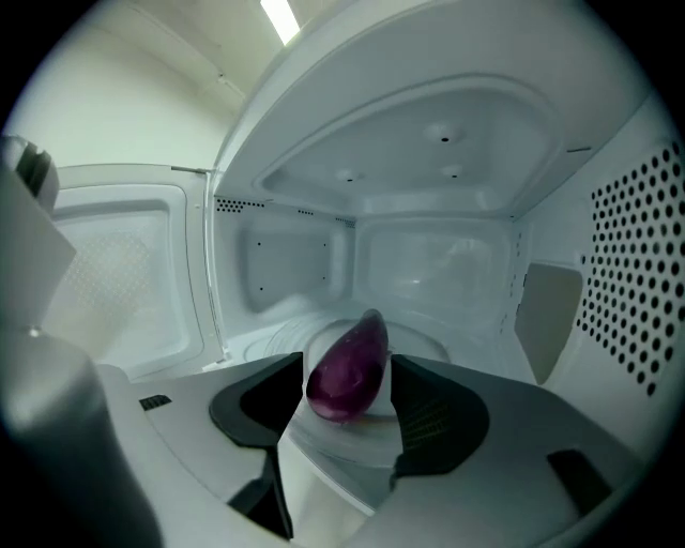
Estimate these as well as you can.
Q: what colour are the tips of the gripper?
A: black
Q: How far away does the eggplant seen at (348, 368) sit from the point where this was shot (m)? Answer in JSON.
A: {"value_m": 0.080}
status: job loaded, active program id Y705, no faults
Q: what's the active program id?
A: the active program id is Y705.
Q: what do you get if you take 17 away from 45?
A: 28
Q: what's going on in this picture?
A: a gripper is holding a shiny eggplant inside an open microwave.
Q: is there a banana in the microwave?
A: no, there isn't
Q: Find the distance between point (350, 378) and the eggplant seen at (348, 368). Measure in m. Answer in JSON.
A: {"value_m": 0.005}
